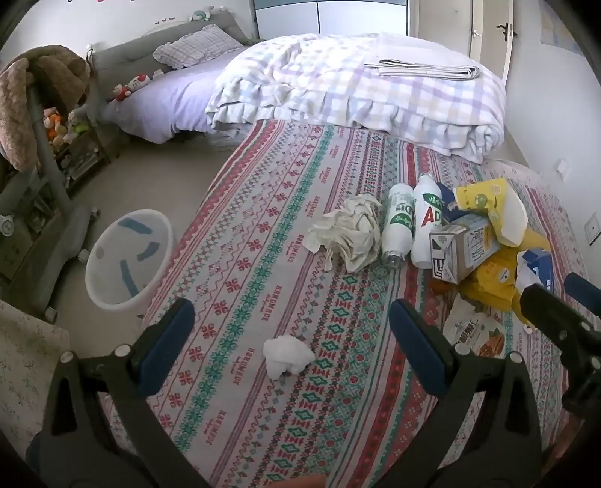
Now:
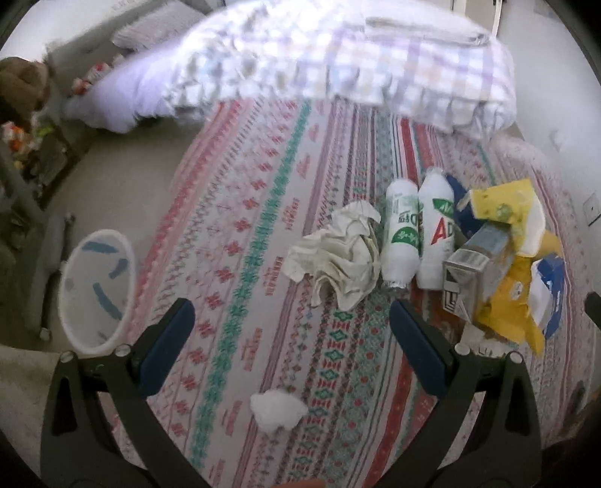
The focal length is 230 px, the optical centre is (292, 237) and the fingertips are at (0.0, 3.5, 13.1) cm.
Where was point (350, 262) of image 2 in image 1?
[356, 232]
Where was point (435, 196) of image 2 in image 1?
[425, 192]
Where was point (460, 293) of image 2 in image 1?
[445, 259]
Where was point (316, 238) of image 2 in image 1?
[331, 217]
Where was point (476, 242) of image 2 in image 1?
[457, 222]
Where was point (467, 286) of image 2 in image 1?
[449, 251]
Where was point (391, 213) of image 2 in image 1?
[391, 205]
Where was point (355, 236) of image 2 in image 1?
[361, 214]
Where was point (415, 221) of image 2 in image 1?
[409, 211]
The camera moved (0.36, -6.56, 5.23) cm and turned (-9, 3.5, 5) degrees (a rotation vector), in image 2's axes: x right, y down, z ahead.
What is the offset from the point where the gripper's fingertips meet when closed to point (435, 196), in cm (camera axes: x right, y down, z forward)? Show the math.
Same point in image 1: (425, 192)
Lens distortion: significant, but it mostly cancels in the depth
Corrected for the turn = (425, 192) rotated by (9, -3.5, -5) degrees = (407, 144)
Parallax in y = 144 - 196 = -52 px
Pixels from centre = 144 - 237 = -93 px
Depth = (focal length · move down - pixels from centre · move ahead) / parallax = (230 · (-6.56) - (-93) · 5.23) / (-52) = (-1508.8 - (-486.39)) / (-52) = -1022.41 / (-52) = 19.7 cm
Right of the camera ≈ 14.4 cm
Down from the camera ≈ -4.1 cm
From the fingertips = (right, down, depth) - fingertips = (14.4, -4.1, 19.7) - (0.0, 3.5, 13.1) = (14.4, -7.6, 6.6) cm
Would the fingertips close on that exact spot? no
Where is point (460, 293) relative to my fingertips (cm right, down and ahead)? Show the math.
Same point in image 1: (445, 259)
Lens distortion: too large to triangulate
Depth by eye ≈ 14.4 cm
Right of the camera ≈ 13.5 cm
Down from the camera ≈ 4.5 cm
From the fingertips = (right, down, depth) - fingertips = (13.5, 4.5, 14.4) - (0.0, 3.5, 13.1) = (13.5, 1.0, 1.3) cm
Would the fingertips close on that exact spot? no
